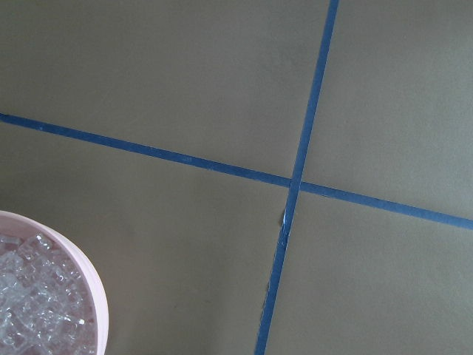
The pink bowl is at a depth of 30.0 cm.
